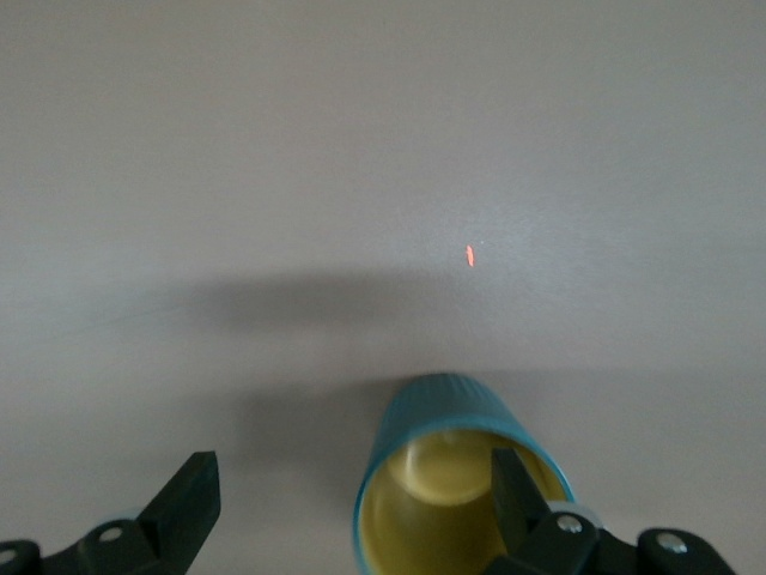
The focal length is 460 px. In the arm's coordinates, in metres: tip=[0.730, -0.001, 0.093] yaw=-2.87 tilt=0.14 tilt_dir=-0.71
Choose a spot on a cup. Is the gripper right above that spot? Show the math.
Cup: at (439, 482)
Going straight down, the gripper lands at: (378, 396)
Gap right in the image: about 0.033 m
Gap up in the image: about -0.043 m
Image right, in the arm's axes = (cos(yaw), sin(yaw)) = (cos(-2.87), sin(-2.87)) = (-0.963, -0.268)
Image up, in the arm's axes = (-sin(yaw), cos(yaw)) = (0.268, -0.963)
Move = gap right * image right + gap up * image up = 0.033 * (-0.963, -0.268) + (-0.043) * (0.268, -0.963) = (-0.043, 0.033) m
Goal = tip + move = (0.730, -0.001) + (-0.043, 0.033) = (0.687, 0.032) m
Distance to move = sqrt((-0.043)^2 + 0.033^2) = 0.054 m
Lined up (within 0.02 m)? 0.054 >= 0.02, so no
